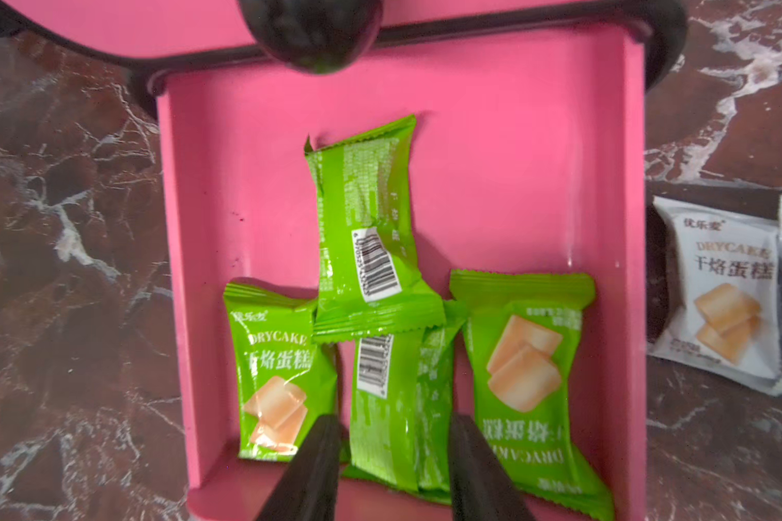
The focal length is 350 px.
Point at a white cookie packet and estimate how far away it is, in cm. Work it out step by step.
Location: (718, 336)
Edge pixels: (714, 372), (719, 210)
Size in the image = sqrt((719 - 714)**2 + (372 - 210)**2) = 162 px
Physical size ~ 7.2 cm
Distance from the camera = focal length * physical size / size in the image = 350 * 7.2 / 162 = 15.6 cm
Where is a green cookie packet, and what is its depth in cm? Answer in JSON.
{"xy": [525, 310], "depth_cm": 13.4}
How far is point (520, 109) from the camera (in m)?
0.141
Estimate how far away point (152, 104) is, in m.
0.141
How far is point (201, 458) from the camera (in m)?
0.150
